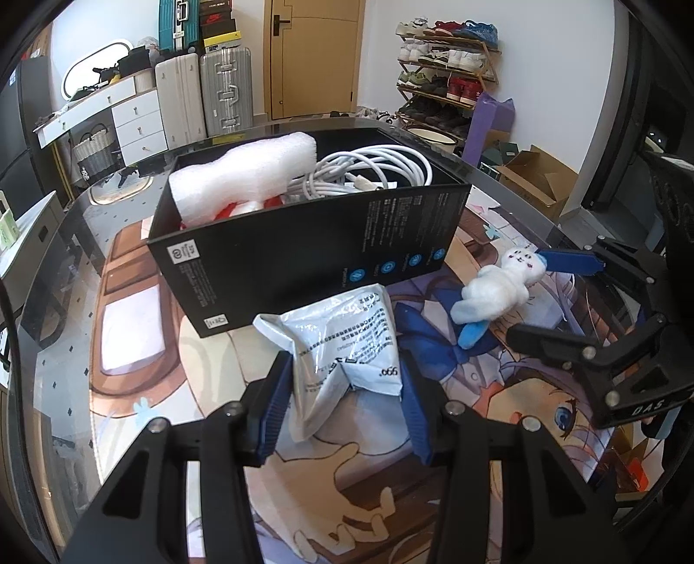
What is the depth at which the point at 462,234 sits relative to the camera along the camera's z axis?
0.232 metres

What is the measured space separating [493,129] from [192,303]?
155.5cm

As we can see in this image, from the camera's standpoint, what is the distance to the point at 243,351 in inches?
5.54

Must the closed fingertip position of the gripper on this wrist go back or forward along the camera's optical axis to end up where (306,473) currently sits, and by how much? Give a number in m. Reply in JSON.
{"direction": "back", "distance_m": 0.030}

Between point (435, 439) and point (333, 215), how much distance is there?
0.101 meters

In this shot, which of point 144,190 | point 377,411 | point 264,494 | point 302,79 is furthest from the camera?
point 302,79

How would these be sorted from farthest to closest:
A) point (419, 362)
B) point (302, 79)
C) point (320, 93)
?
1. point (320, 93)
2. point (302, 79)
3. point (419, 362)

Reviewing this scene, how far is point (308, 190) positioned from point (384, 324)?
10.5cm

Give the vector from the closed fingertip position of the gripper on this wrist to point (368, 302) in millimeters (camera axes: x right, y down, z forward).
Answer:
(12, -28, 5)

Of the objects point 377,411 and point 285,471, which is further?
point 377,411

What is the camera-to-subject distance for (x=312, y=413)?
10.7 cm

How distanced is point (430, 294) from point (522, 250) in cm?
8.1

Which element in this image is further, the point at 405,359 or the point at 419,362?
the point at 419,362

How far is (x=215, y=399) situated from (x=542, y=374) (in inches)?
8.01

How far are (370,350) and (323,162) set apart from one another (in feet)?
0.388

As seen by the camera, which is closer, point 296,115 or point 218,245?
point 218,245

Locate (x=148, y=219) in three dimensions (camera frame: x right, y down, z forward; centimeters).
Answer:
(-21.2, -7.5, 22.4)

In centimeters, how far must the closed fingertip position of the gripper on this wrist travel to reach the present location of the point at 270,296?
5.2

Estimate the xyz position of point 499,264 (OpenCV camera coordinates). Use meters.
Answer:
(0.137, -0.022, 0.209)

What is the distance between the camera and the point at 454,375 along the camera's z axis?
5.50 inches

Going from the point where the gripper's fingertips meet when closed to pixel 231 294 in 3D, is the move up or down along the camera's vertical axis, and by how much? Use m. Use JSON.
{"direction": "up", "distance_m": 0.032}

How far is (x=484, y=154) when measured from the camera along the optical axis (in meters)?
1.152

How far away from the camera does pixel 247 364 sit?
0.447ft

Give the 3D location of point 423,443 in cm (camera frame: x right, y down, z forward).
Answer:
(2.4, 4.8, 7.1)

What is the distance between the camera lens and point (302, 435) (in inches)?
4.16

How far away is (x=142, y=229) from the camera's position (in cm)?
21.2

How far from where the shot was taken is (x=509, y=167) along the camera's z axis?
3.413ft
